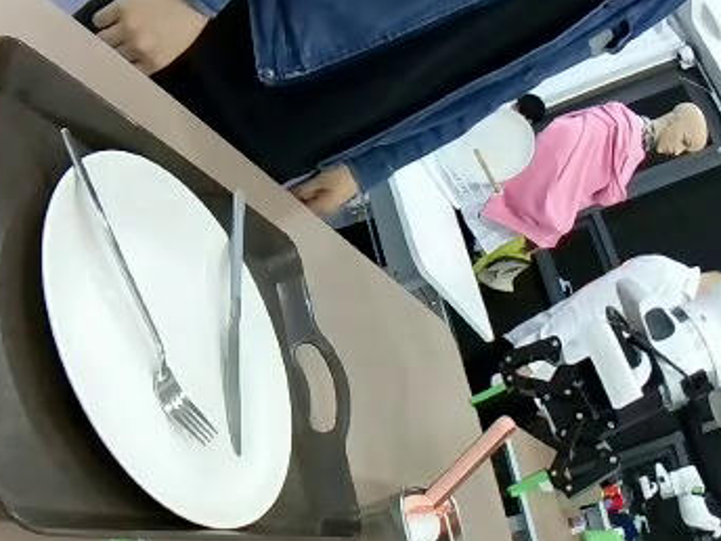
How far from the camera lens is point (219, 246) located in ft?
1.880

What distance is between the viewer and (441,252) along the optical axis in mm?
1655

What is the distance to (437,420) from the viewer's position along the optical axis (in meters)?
1.045

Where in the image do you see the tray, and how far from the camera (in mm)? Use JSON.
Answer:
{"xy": [22, 376], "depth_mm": 348}

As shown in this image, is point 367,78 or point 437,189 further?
point 437,189

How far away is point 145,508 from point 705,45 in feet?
15.684

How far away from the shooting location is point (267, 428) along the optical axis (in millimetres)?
535

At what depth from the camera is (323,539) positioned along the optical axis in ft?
1.786

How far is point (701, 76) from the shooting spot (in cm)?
438.3

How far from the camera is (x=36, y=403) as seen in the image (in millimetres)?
350

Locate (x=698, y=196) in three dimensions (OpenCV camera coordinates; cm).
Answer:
(211.4, -49.9, 444.6)

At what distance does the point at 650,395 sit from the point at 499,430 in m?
0.142

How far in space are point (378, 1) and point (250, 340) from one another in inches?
13.48

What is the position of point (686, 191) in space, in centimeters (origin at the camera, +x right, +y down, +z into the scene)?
(204.5, -52.5, 449.0)

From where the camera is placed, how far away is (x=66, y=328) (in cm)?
37.3

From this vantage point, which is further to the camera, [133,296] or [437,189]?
[437,189]

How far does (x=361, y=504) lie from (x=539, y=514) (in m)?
1.651
